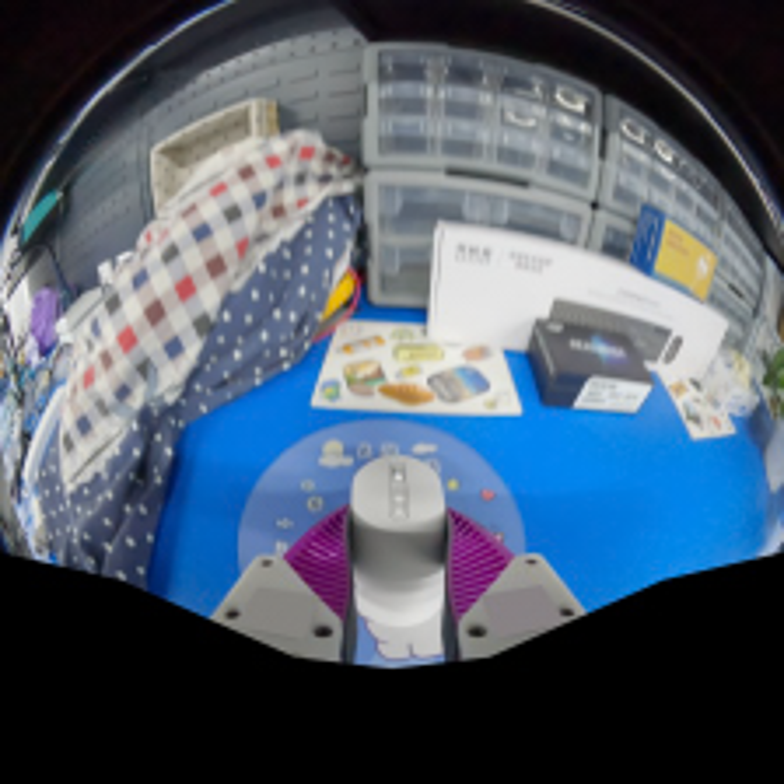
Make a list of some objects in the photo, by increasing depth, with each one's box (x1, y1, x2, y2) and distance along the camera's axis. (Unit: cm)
checkered cloth: [60, 130, 357, 490]; 23.7 cm
black box: [528, 318, 654, 413]; 26.6 cm
clear plastic drawer organizer: [588, 210, 637, 262]; 27.6 cm
clear plastic drawer organizer: [364, 172, 592, 308]; 31.6 cm
food sticker sheet: [312, 322, 522, 416]; 33.7 cm

